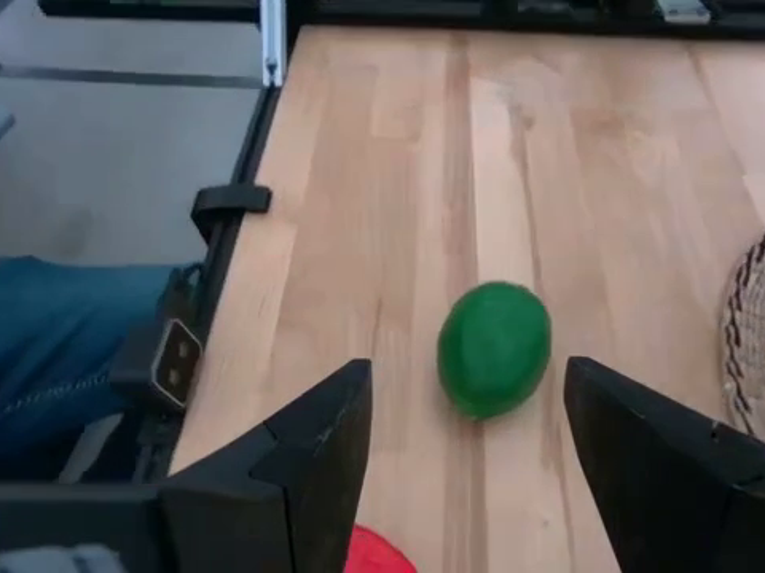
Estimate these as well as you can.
Estimate how much forward motion is left before the fingertips come level with the bumpy green lime. In cm, please. Projected onto the approach axis, the distance from the fingertips to the bumpy green lime comes to 17.1 centimetres.
Test item: indicate whether the bumpy green lime is located left or right of the gripper. Relative to the gripper, the bumpy green lime is on the right.
